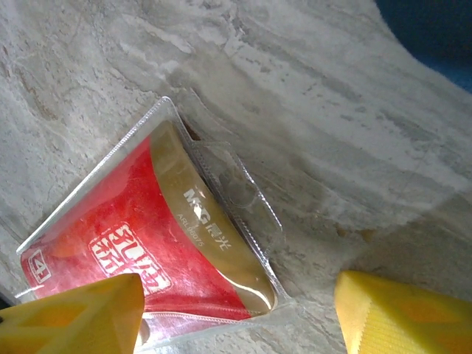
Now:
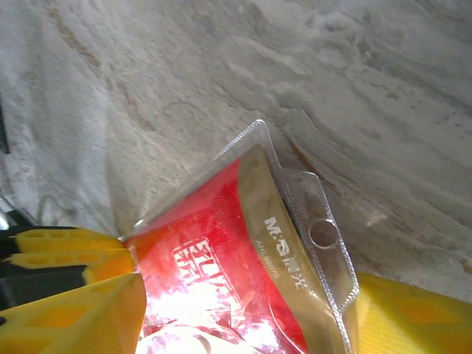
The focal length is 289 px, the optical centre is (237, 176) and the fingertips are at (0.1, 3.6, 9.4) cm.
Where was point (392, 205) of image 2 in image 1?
[276, 177]
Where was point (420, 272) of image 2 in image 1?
[304, 240]
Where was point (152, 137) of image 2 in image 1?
[54, 126]
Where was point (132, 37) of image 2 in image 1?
[24, 18]
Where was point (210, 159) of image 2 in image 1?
[113, 146]
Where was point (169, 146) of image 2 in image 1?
[71, 135]
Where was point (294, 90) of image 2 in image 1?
[182, 68]
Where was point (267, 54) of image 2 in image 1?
[155, 33]
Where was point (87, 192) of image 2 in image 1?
out of view
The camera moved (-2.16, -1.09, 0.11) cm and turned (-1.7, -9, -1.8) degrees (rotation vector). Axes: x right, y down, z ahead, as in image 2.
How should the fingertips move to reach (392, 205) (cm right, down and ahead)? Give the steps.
Same point in image 1: (276, 177)
Lens distortion: small
With the camera's turn undone = (276, 177) rotated by (1.7, 9, 1.8) degrees = (324, 170)
Parallax in x = 324 - 392 = -68 px
Pixels from centre = 324 - 237 = 87 px
Depth = (focal length · move right - pixels from centre · move ahead) / parallax = (289 · (-2.16) - 87 · 0.11) / (-68) = (-624.24 - 9.57) / (-68) = -633.81 / (-68) = 9.3 cm
Right of the camera = (x - centre x) · depth / focal length = (392 - 237) · 9.3 / 289 = 5.0 cm
Down from the camera = (y - centre y) · depth / focal length = (205 - 176) · 9.3 / 289 = 0.9 cm
Offset = (right, down, depth) - fingertips = (5.0, 0.9, 9.3) - (0.1, 3.6, 9.4) = (4.9, -2.7, -0.1) cm
Would closing now pinch that exact spot? no
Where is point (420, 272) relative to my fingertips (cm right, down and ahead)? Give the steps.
Same point in image 1: (304, 240)
Lens distortion: small
With the camera's turn undone = (304, 240) rotated by (1.7, 9, 1.8) degrees = (351, 237)
Parallax in x = 351 - 420 = -69 px
Pixels from centre = 351 - 237 = 114 px
Depth = (focal length · move right - pixels from centre · move ahead) / parallax = (289 · (-2.16) - 114 · 0.11) / (-69) = (-624.24 - 12.54) / (-69) = -636.78 / (-69) = 9.2 cm
Right of the camera = (x - centre x) · depth / focal length = (420 - 237) · 9.2 / 289 = 5.8 cm
Down from the camera = (y - centre y) · depth / focal length = (272 - 176) · 9.2 / 289 = 3.1 cm
Offset = (right, down, depth) - fingertips = (5.8, 3.1, 9.2) - (0.1, 3.6, 9.4) = (5.7, -0.5, -0.2) cm
Would closing now pinch that exact spot? no
